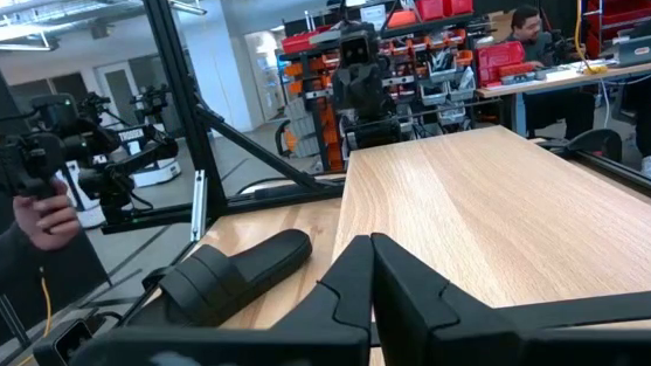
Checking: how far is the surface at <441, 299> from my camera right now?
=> 0.07 m
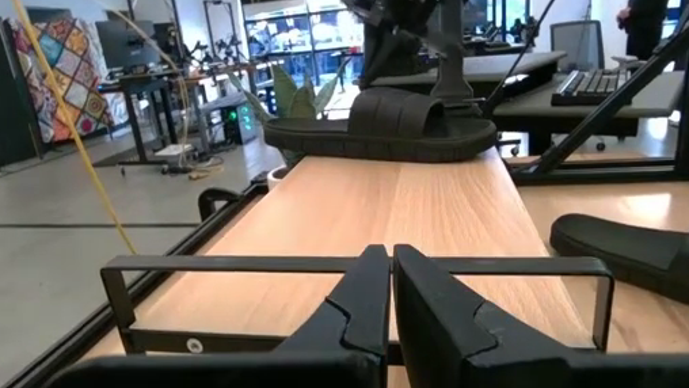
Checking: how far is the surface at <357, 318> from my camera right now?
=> 0.07 m
